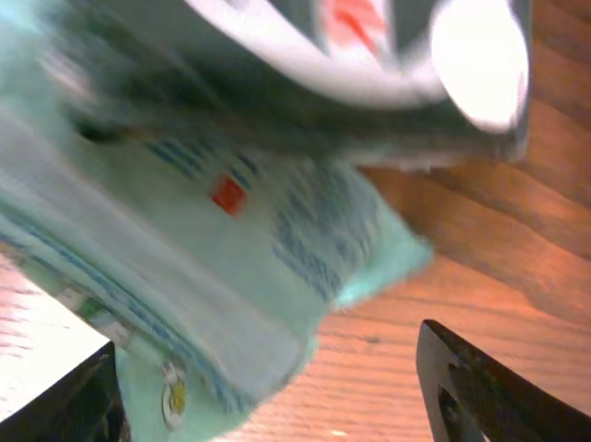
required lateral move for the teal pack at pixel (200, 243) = left
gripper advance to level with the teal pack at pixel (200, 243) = 1.1 centimeters
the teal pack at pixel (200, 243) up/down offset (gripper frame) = 2.7 centimeters up
